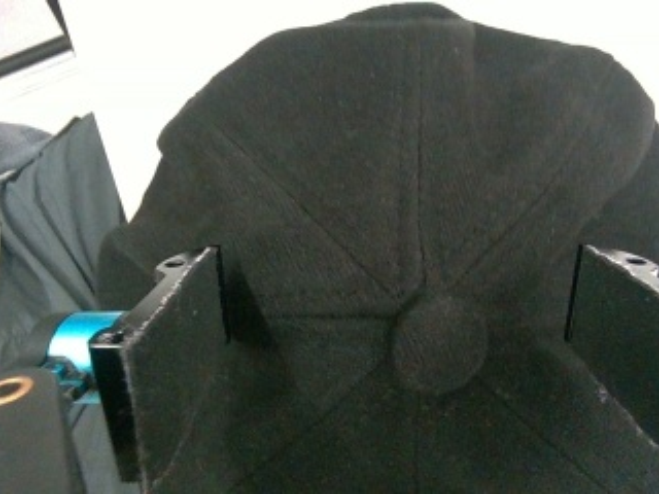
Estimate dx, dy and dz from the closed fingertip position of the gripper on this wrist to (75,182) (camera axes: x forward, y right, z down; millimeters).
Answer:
(352, -271, -72)

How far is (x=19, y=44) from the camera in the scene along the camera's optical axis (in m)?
1.42

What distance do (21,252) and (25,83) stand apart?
1273 millimetres

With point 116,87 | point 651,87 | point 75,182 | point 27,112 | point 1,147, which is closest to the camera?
point 651,87

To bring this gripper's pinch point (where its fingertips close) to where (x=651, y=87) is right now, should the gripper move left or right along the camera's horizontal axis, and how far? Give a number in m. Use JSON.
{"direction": "right", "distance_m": 0.156}

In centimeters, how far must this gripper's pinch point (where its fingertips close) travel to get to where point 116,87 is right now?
27.2

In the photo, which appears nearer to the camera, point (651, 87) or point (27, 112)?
point (651, 87)

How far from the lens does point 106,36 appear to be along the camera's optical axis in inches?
12.97

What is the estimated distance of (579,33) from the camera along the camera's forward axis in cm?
25.1

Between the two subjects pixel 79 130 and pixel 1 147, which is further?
pixel 1 147

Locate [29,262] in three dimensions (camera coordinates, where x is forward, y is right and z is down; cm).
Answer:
(43.3, -28.2, 1.5)

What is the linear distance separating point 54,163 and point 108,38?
204 mm

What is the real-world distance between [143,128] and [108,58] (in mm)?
77

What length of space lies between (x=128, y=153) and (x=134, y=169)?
0.045 ft

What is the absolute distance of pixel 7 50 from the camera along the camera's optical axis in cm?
142.4

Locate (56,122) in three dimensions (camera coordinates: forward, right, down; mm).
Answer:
(1315, -782, -359)

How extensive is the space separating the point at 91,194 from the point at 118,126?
0.659ft

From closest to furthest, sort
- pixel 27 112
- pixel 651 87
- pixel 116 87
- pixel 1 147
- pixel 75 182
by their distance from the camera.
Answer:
pixel 651 87, pixel 116 87, pixel 75 182, pixel 1 147, pixel 27 112

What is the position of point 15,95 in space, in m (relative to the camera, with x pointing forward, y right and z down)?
(1.398, -0.955, -0.462)

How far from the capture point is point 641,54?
0.777 ft

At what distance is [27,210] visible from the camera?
17.94 inches

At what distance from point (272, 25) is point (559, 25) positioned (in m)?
0.18

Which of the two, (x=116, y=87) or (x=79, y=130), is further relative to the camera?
(x=79, y=130)

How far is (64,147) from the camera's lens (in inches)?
18.94

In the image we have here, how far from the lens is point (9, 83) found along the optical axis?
1.43 metres

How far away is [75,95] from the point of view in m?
1.35
